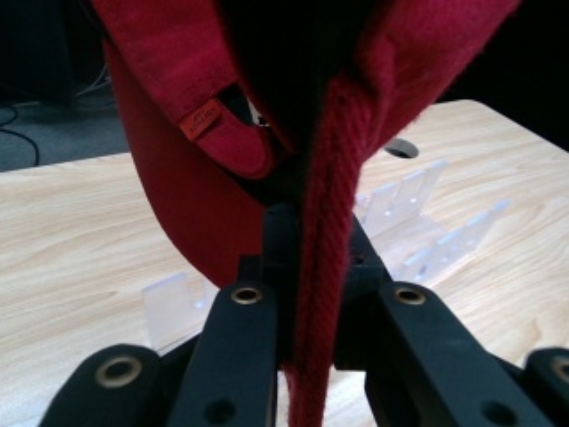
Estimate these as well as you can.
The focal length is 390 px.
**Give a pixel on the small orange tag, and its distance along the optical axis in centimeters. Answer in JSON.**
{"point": [201, 118], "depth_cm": 13.5}

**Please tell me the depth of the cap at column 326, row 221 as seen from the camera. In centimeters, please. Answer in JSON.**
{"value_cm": 6.7}

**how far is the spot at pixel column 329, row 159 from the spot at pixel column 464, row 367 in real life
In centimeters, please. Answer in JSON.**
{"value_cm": 3.8}

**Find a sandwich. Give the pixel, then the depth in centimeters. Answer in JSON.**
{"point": null, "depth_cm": null}

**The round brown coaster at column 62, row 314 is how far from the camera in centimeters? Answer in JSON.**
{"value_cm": null}

